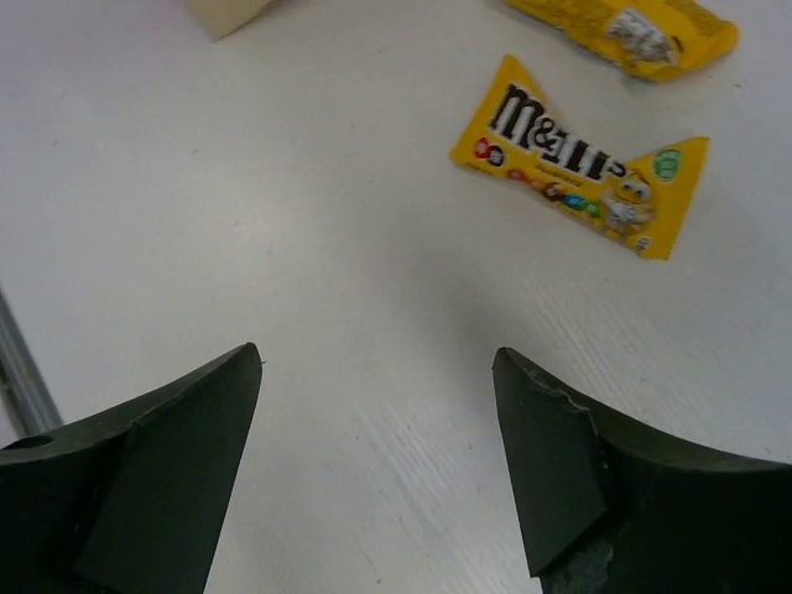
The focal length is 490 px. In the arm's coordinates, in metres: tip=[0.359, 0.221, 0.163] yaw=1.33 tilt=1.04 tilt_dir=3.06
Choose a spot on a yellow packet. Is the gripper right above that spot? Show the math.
Yellow packet: at (636, 201)
Where the gripper would land: (446, 364)
Gap right in the picture ≈ 0.102 m
Gap up in the picture ≈ 0.082 m
Picture right, in the arm's axes = (cos(yaw), sin(yaw)) = (cos(1.33), sin(1.33)) = (0.238, 0.971)
Picture up, in the arm's axes = (-sin(yaw), cos(yaw)) = (-0.971, 0.238)
Move = gap right × picture right + gap up × picture up = 0.102 × (0.238, 0.971) + 0.082 × (-0.971, 0.238) = (-0.055, 0.119) m
Target = tip + move = (0.359, 0.221) + (-0.055, 0.119) = (0.304, 0.340) m
Distance to move = √((-0.055)² + 0.119²) = 0.131 m
Lined up (within 0.02 m)? 0.131 ≥ 0.02, so no
